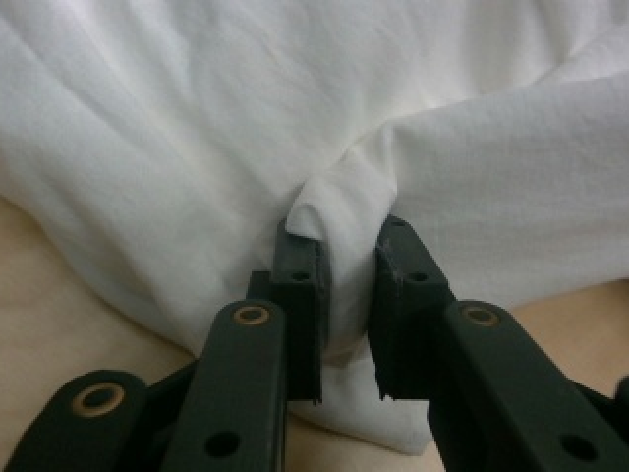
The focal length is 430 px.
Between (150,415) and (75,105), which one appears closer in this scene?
(150,415)

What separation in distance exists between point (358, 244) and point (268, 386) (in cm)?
4.6

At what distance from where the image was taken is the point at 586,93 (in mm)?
120

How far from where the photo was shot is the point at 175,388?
2.53 inches

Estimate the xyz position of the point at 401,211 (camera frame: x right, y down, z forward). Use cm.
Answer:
(2.4, -0.7, 11.9)

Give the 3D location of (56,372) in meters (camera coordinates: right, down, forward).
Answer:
(-0.062, 0.033, 0.099)

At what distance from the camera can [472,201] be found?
0.120 metres

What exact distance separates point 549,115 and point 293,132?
70mm

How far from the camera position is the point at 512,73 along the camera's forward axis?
5.86 inches

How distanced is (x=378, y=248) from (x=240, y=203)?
0.038m

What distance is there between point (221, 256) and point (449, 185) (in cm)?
6.4

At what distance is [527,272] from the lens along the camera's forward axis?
5.27 inches

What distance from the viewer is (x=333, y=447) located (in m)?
0.099

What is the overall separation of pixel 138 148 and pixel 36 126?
0.023 metres

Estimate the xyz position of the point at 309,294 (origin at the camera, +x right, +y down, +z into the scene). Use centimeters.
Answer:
(-0.1, 1.1, 8.0)

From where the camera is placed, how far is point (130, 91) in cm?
11.4

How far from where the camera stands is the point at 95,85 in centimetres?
10.6

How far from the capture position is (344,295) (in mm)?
94

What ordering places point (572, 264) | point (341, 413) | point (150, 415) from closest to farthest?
point (150, 415) → point (341, 413) → point (572, 264)

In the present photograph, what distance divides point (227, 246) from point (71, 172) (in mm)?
39

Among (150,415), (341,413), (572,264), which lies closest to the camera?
(150,415)

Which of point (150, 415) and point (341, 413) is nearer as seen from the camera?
point (150, 415)
